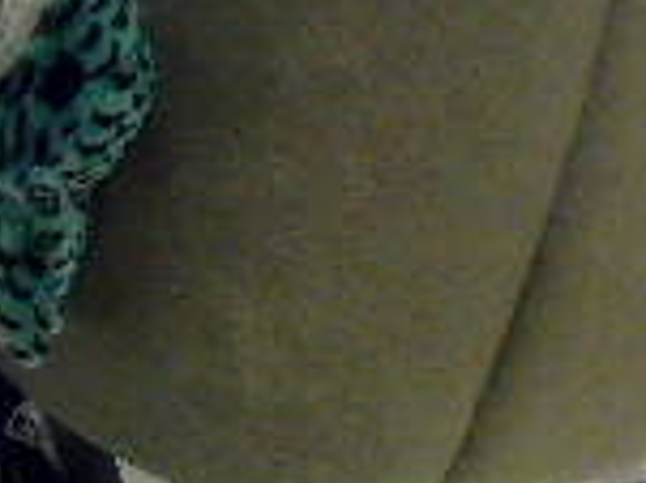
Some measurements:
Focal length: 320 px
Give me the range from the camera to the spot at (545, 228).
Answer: 16.3 centimetres or so.
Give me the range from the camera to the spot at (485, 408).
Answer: 19.6 centimetres or so.
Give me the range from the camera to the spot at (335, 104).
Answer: 14.9 centimetres or so.
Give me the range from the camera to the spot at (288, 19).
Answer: 14.1 centimetres or so.
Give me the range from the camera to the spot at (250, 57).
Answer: 14.6 centimetres or so.
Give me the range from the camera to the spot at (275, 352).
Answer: 18.0 centimetres or so.
